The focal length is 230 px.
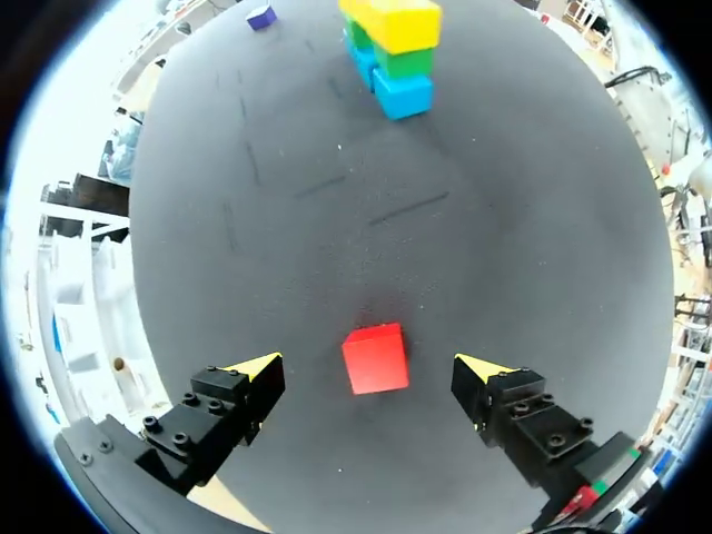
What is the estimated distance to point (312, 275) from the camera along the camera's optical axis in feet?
0.482

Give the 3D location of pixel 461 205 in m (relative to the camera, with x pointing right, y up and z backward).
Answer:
(0.060, 0.042, -0.136)

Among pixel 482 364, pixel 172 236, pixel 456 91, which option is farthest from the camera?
pixel 172 236

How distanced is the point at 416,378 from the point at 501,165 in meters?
0.156

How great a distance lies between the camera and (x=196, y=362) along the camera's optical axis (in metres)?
0.160

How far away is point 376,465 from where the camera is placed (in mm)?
140

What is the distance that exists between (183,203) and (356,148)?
0.555ft

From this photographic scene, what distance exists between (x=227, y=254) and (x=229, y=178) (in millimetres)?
63

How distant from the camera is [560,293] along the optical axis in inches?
4.93

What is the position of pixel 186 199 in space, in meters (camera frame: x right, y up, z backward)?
(-0.169, 0.068, -0.164)

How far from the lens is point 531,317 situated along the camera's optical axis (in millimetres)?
128

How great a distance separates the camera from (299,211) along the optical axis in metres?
0.149

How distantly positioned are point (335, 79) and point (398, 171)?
109mm

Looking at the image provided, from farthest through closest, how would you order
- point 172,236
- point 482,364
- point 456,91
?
point 172,236 > point 456,91 > point 482,364

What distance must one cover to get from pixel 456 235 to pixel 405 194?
0.134 ft

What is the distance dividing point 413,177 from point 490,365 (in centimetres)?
11.7

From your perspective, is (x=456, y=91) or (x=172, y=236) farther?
(x=172, y=236)

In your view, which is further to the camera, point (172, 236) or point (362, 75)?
point (172, 236)

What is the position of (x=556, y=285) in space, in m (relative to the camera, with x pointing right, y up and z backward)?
(0.135, -0.010, -0.126)

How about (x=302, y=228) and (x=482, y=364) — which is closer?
(x=482, y=364)

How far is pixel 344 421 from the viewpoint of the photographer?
0.470 ft

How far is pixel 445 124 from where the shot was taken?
137mm

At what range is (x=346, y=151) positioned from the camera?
0.477ft
